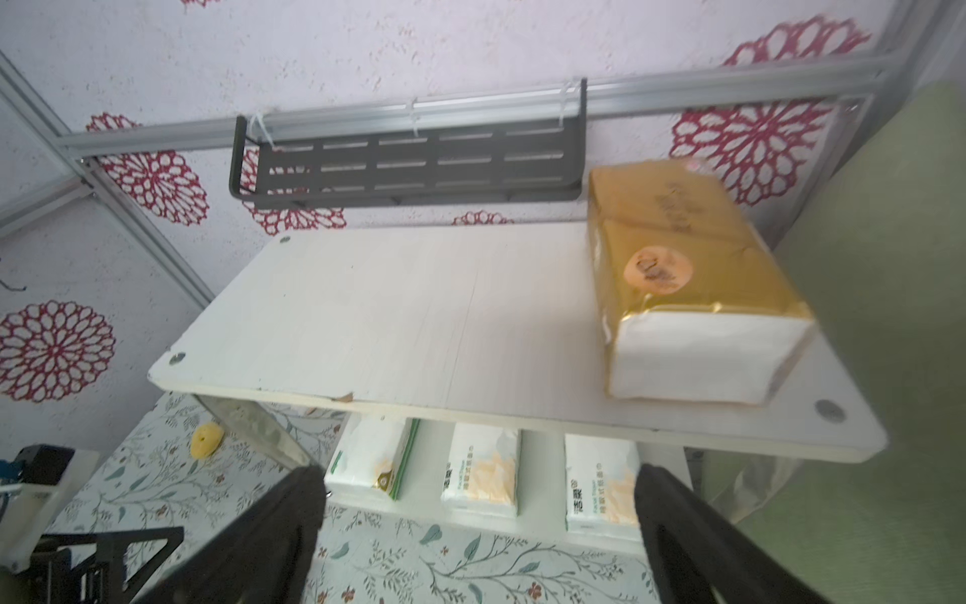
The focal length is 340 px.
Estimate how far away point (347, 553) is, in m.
0.482
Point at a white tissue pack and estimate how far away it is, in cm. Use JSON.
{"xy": [484, 449], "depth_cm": 42.5}
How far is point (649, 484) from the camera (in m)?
0.091
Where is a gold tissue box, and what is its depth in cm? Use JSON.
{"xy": [706, 317], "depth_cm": 15.4}
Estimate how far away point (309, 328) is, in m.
0.291
